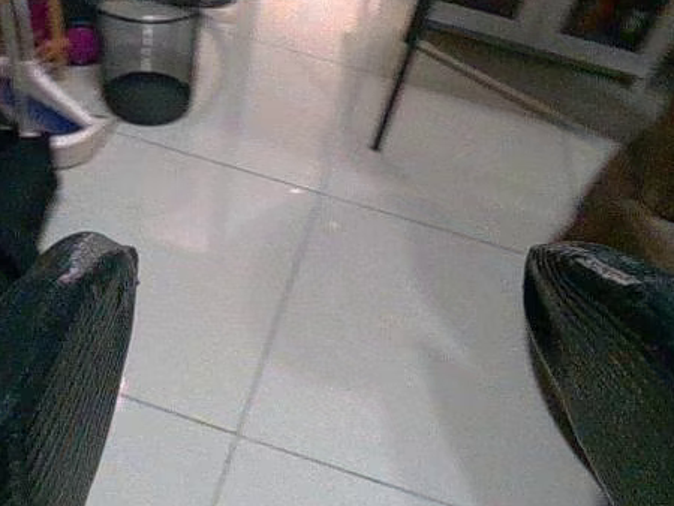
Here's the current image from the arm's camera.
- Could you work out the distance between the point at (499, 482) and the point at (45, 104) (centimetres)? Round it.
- It comes to 98 centimetres.
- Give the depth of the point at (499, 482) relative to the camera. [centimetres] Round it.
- Roughly 91 centimetres.
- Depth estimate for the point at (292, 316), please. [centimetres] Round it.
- I'd estimate 101 centimetres.
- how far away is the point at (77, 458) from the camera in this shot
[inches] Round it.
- Close to 3 inches.
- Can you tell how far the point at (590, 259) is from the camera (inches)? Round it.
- Its depth is about 4 inches.
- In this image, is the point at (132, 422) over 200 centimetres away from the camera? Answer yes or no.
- No
